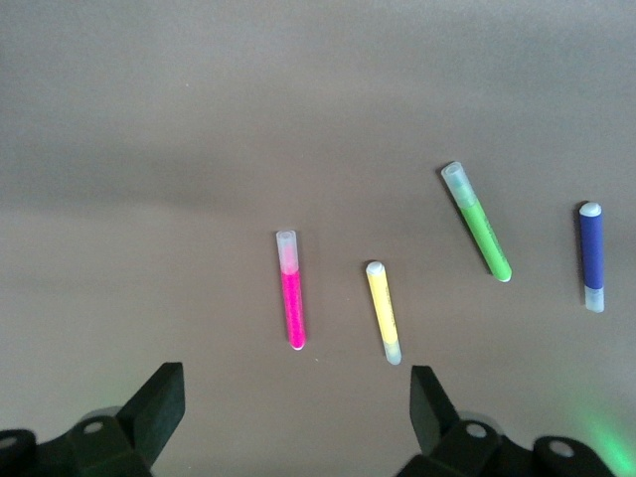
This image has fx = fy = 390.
(1) Which half of the photo should I crop off to remove the green marker at 453,174, right or left? Format: JSON
Solution: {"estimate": "right"}
(2) If the pink marker at 285,238 tows the green marker at 453,174 behind it, which way is the pair heading in the image, left or right? Format: JSON
Solution: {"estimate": "left"}
